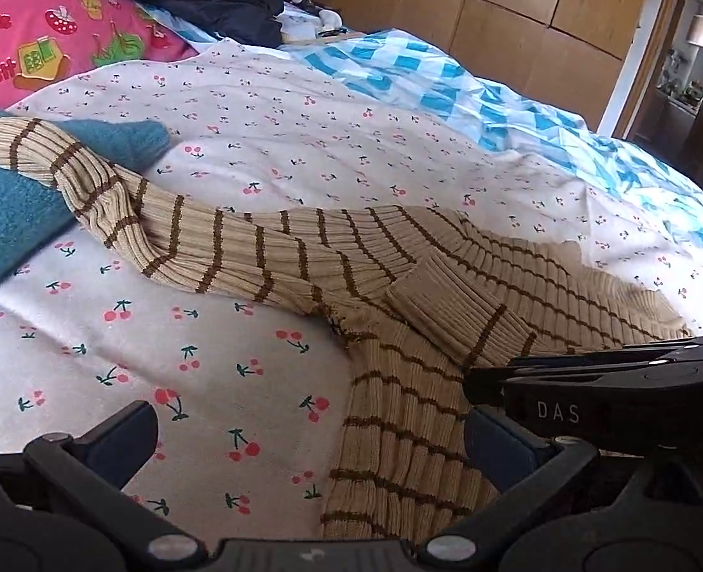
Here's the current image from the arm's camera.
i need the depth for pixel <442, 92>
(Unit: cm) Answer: About 80.7 cm.
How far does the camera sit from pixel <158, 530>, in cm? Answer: About 5.9 cm.
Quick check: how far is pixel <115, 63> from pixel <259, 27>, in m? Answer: About 0.341 m.
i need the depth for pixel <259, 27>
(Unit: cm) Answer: About 73.3 cm.
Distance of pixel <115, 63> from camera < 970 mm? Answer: Yes.
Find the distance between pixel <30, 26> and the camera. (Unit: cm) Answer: About 38.5 cm.
